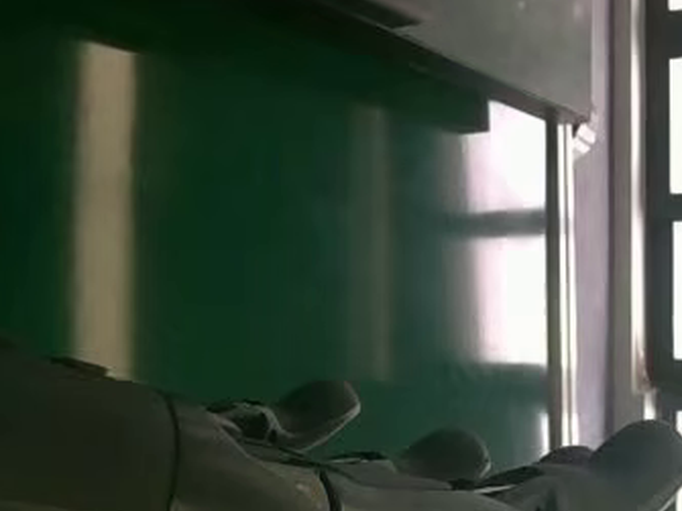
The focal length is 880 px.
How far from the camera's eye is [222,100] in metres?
0.41

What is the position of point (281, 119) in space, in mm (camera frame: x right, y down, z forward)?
(-28, -69, 449)

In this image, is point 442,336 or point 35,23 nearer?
point 35,23

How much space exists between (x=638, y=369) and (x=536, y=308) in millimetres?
1499

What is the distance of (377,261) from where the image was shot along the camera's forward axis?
1.705ft

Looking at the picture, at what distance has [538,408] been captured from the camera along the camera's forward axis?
0.69m

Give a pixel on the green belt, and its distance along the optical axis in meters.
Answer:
(269,241), 0.444 meters

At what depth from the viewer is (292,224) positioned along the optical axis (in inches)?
18.00

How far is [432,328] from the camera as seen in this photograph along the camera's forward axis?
56.8 cm

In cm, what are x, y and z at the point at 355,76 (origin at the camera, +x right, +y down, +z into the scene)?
(1.0, -10.2, 49.8)

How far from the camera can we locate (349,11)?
0.42 meters

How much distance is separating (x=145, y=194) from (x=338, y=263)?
13.9cm

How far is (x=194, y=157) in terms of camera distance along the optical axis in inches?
15.84

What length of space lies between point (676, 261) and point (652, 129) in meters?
0.35

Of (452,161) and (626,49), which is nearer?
(452,161)

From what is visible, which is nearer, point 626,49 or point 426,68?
point 426,68

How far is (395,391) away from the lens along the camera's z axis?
1.760 feet

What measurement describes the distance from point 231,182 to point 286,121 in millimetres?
50
